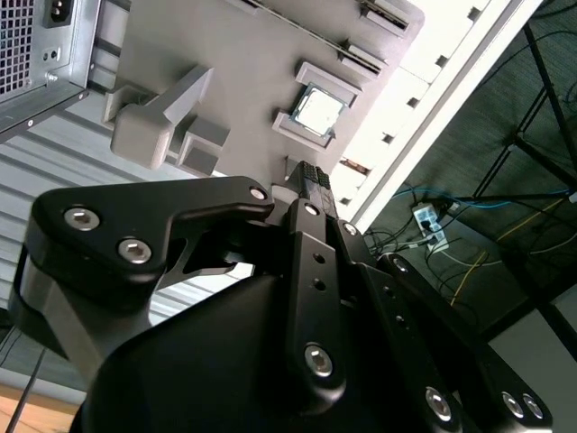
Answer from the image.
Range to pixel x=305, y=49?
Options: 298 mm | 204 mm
298 mm
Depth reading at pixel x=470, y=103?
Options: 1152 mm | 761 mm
1152 mm
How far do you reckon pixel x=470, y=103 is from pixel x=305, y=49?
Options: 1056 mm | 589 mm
1056 mm
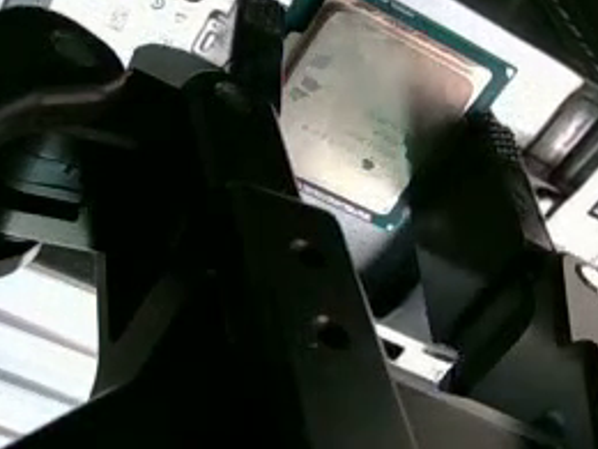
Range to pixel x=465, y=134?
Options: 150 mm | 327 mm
150 mm
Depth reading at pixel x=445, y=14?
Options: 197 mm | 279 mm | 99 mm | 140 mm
197 mm
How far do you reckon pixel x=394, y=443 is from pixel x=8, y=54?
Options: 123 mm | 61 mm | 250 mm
61 mm
